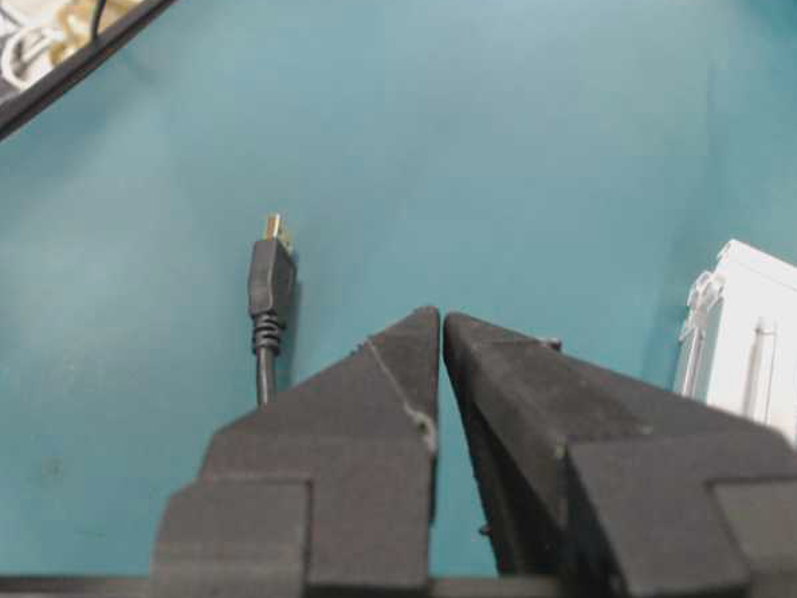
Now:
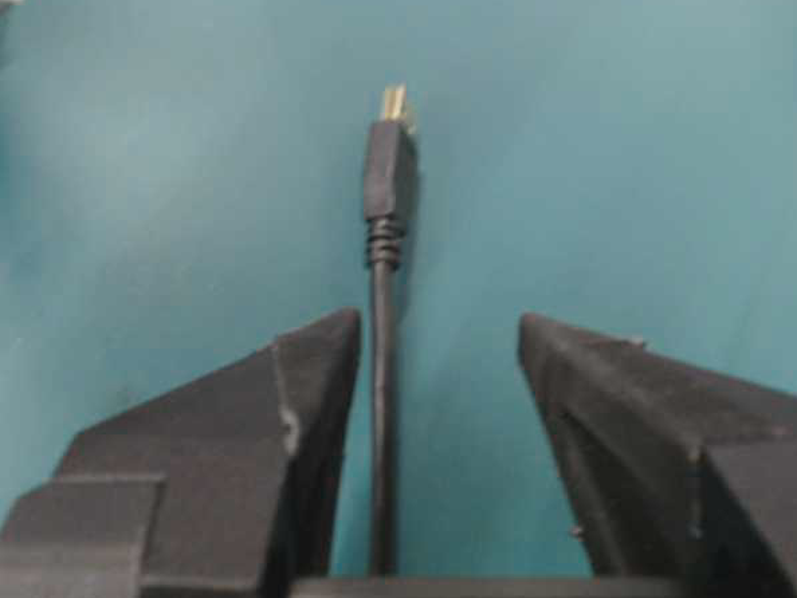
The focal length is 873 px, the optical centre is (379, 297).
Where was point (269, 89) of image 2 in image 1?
[169, 222]
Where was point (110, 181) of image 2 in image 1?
[40, 297]
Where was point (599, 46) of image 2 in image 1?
[439, 176]
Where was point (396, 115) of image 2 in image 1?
[275, 235]
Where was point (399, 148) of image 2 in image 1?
[277, 257]
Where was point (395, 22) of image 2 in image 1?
[272, 167]
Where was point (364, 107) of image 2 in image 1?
[248, 232]
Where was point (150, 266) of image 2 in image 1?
[73, 360]
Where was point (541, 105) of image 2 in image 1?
[393, 223]
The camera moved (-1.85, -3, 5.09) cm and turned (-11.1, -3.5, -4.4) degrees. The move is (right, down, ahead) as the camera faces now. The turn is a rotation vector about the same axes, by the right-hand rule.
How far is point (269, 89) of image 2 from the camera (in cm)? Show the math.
Match in image 1: (169, 222)
Lens distortion: small
Without the rotation = (169, 222) rotated by (11.1, 3.5, 4.4) degrees = (231, 34)
Parallax in y = 34 − 89 = -55 px
Pixels from centre = 34 − 297 = -263 px
Depth = (focal length × move down − pixels from centre × move ahead) ÷ parallax = (873 × (-3) − (-263) × 5.09) ÷ (-55) = (-2619 − (-1338.67)) ÷ (-55) = -1280.33 ÷ (-55) = 23.3 cm
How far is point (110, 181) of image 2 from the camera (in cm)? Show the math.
Match in image 1: (40, 297)
Lens distortion: small
Without the rotation = (40, 297) rotated by (11.1, 3.5, 4.4) degrees = (101, 103)
Parallax in y = 103 − 181 = -78 px
Pixels from centre = 103 − 297 = -194 px
Depth = (focal length × move down − pixels from centre × move ahead) ÷ parallax = (873 × (-3) − (-194) × 5.09) ÷ (-78) = (-2619 − (-987.46)) ÷ (-78) = -1631.54 ÷ (-78) = 20.9 cm
